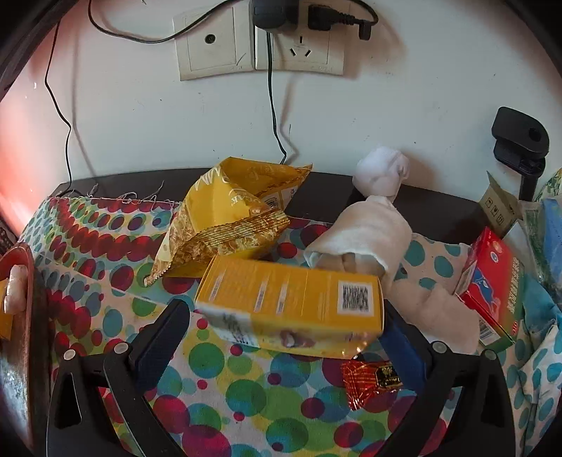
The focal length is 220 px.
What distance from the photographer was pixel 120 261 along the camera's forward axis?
0.165 m

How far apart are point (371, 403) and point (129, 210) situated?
0.292 metres

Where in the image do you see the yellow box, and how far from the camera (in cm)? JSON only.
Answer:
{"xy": [291, 309], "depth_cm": 8.9}

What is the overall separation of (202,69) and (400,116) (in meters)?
0.213

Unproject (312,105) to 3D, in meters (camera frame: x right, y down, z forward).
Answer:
(0.034, -0.140, 0.190)

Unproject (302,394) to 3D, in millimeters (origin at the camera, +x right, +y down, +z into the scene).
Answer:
(13, 91, 105)

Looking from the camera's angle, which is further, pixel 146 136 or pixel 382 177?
pixel 146 136

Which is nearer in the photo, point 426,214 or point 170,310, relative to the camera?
point 170,310

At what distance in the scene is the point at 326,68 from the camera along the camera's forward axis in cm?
15.1

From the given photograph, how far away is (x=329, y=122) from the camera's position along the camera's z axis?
202 millimetres

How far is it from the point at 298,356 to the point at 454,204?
0.876 feet

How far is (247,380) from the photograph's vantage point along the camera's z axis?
111 mm

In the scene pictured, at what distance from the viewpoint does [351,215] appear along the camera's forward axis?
0.137 m

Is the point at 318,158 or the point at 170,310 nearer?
the point at 170,310

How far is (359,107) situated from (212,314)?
22.4cm

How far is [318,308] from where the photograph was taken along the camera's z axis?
8.9 centimetres

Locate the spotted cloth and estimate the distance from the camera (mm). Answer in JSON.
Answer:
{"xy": [211, 386], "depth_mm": 107}

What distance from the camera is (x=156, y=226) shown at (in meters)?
0.191

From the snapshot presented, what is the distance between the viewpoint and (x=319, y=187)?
8.79 inches
